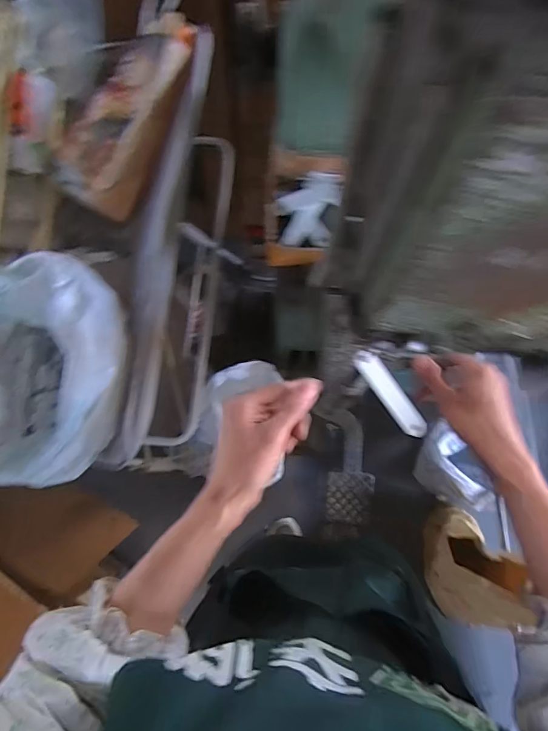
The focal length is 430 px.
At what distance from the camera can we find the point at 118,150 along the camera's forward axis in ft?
2.188

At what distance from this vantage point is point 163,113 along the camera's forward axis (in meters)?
0.679

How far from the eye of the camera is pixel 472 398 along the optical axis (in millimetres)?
378

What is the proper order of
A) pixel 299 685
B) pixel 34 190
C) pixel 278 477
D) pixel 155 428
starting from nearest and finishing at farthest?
pixel 299 685 < pixel 34 190 < pixel 278 477 < pixel 155 428

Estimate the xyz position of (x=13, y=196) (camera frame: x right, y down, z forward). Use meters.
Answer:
(-0.450, -0.292, 0.738)

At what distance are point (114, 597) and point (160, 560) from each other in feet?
0.144

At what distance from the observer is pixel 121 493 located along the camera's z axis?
1.096 metres

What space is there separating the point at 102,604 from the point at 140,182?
0.632 meters

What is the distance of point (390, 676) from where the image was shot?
300 mm

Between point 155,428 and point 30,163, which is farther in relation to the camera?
point 155,428

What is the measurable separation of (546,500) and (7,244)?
0.818 metres

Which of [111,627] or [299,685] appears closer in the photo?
[299,685]

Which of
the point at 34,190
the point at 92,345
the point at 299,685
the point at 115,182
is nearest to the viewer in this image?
the point at 299,685

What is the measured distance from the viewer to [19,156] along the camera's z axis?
2.435 ft

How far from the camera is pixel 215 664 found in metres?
0.272

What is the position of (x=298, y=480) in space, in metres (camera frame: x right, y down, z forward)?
(0.074, 0.349, 1.291)

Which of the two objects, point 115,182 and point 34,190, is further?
point 34,190

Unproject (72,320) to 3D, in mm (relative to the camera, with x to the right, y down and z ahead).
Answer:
(-230, -51, 487)

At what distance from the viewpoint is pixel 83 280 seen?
0.516m

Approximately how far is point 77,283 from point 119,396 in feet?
0.493

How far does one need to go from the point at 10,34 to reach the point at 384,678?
3.574ft

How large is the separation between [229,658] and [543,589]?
0.244 meters

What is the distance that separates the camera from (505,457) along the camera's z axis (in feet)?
1.145
